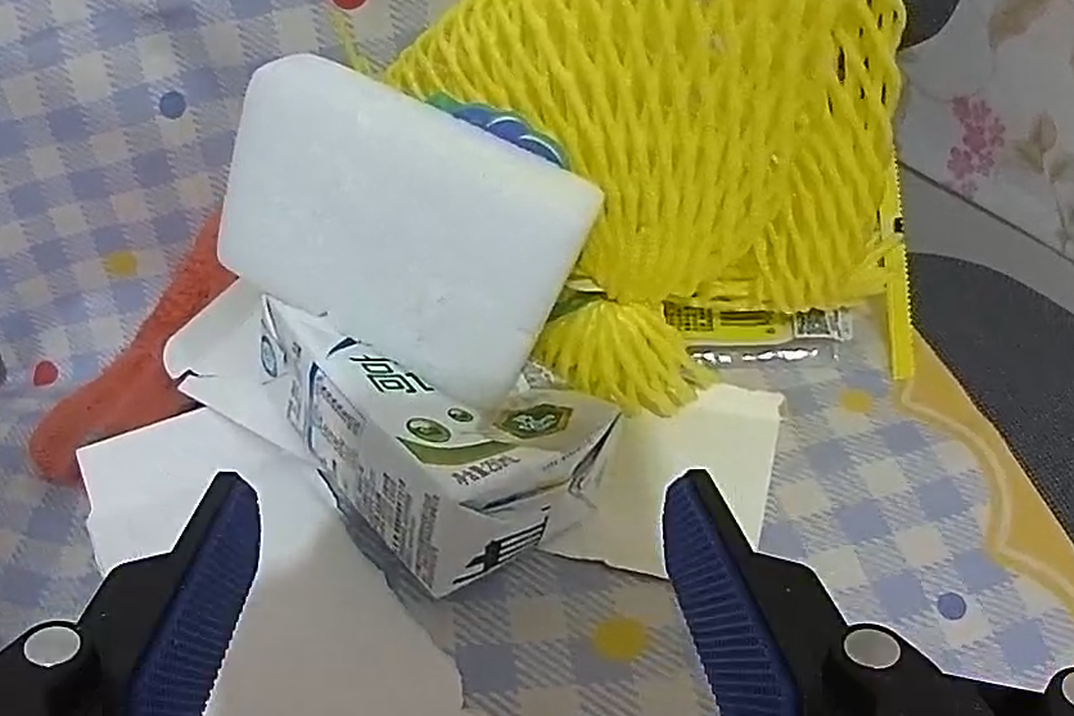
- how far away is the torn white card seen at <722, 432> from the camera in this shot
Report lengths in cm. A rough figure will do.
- Approximately 26 cm.
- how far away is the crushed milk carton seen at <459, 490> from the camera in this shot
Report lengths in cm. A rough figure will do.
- Approximately 19 cm.
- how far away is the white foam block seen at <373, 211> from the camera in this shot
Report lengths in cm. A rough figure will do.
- Approximately 21 cm.
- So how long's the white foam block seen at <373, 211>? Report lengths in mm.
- Maybe 99 mm.
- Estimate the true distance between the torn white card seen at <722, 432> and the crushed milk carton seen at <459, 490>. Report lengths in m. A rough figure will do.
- My estimate is 0.12 m.
